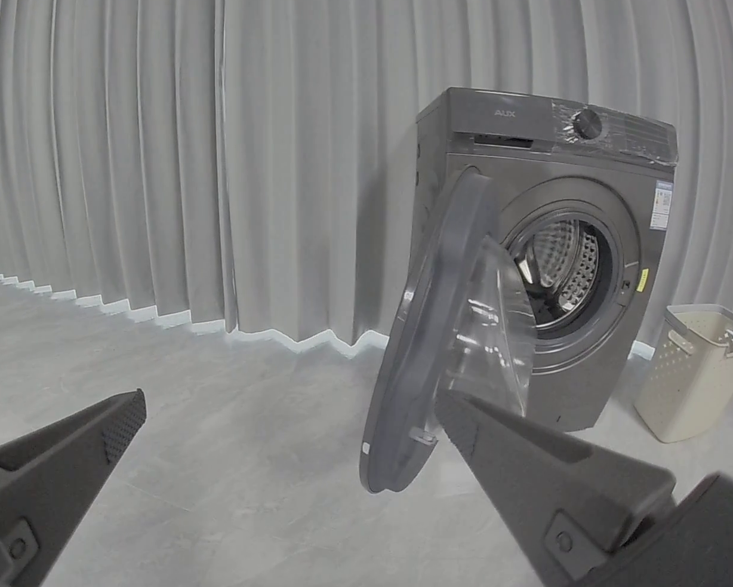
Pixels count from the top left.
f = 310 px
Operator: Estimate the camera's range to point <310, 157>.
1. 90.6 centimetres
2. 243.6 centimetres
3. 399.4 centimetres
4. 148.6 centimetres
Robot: 1
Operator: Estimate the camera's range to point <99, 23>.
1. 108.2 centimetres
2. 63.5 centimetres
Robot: 2
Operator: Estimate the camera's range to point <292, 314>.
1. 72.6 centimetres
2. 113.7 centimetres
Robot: 2
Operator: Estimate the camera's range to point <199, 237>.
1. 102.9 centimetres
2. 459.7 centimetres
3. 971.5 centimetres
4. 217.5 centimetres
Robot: 1
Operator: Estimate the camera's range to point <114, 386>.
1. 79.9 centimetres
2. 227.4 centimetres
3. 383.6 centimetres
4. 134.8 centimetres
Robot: 1
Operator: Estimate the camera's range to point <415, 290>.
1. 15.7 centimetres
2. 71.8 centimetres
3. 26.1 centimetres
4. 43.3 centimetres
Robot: 3
